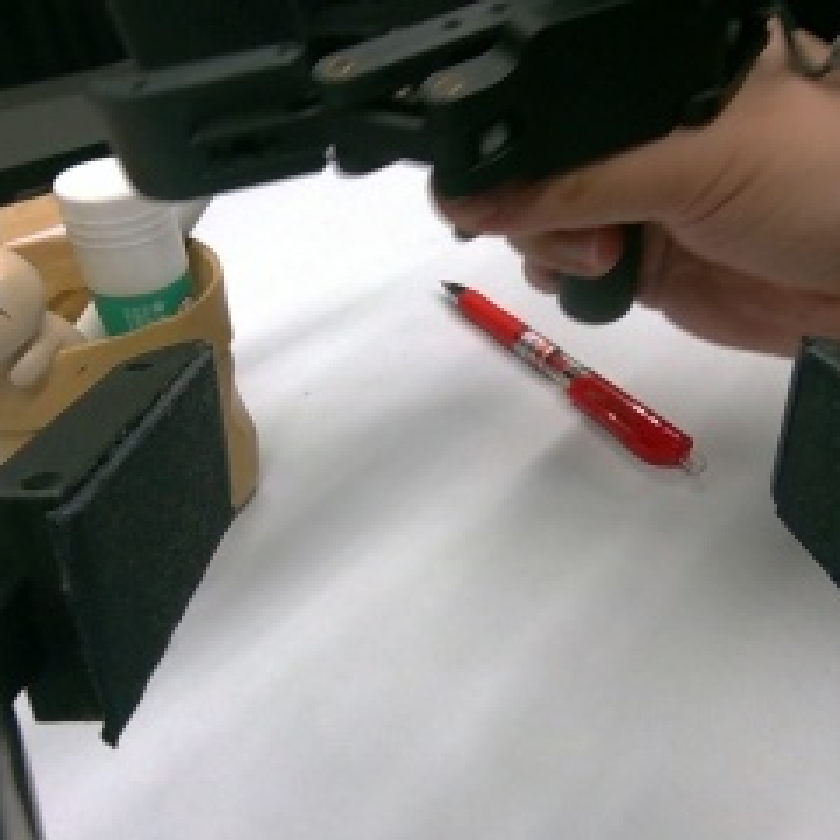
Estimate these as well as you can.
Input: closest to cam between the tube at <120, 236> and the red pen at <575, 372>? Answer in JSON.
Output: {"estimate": "tube"}
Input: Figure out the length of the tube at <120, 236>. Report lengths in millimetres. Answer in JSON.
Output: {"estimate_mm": 40}
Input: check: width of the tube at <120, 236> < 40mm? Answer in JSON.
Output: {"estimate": true}
